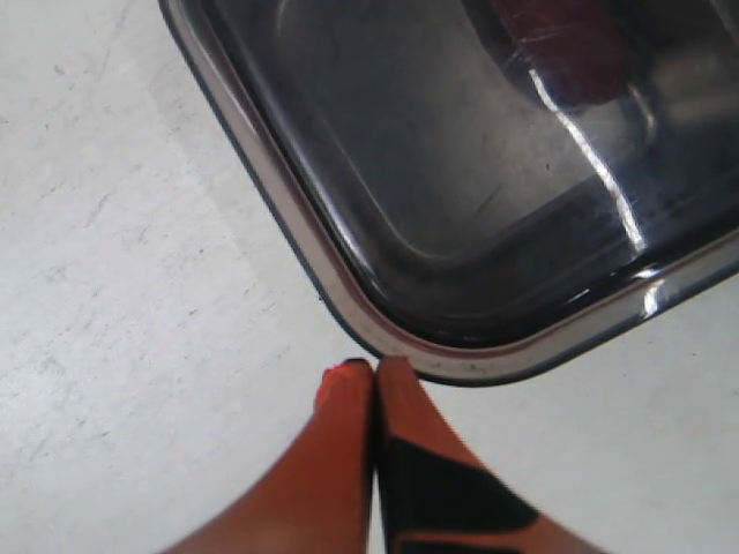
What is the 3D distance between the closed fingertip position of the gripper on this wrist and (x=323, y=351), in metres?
0.10

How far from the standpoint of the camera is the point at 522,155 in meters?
0.21

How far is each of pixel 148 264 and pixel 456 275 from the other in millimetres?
118

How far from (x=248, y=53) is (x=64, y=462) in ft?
0.57

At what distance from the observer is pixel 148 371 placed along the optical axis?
222 mm

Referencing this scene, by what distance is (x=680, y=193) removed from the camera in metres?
0.21

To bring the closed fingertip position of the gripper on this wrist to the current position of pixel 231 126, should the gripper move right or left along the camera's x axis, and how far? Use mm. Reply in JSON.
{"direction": "left", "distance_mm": 37}

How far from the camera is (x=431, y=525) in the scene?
0.207 ft

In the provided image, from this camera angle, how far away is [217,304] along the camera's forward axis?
22.0 cm

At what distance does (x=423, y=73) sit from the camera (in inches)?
8.29

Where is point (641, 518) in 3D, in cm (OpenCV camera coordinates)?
(10.7, 10.5, 22.5)

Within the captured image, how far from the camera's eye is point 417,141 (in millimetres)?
212

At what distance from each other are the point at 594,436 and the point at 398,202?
119 millimetres

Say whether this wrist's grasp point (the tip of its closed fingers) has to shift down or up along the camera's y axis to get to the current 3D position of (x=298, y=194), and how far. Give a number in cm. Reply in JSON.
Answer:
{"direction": "up", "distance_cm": 4.7}

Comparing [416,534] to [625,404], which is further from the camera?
[625,404]

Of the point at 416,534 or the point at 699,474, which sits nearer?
the point at 416,534

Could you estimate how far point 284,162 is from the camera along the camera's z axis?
15.2 centimetres

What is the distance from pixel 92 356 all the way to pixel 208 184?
81 mm

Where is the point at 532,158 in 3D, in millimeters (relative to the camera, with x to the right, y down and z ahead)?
(62, -34, 213)

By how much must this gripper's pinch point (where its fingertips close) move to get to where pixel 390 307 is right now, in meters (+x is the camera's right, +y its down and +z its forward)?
(0.007, -0.010, 0.096)

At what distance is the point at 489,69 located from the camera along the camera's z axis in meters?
0.21

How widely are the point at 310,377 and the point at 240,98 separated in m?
0.12

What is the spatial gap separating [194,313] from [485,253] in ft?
0.37

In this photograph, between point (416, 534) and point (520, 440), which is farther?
point (520, 440)

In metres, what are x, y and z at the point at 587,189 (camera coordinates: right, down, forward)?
(0.082, -0.023, 0.214)
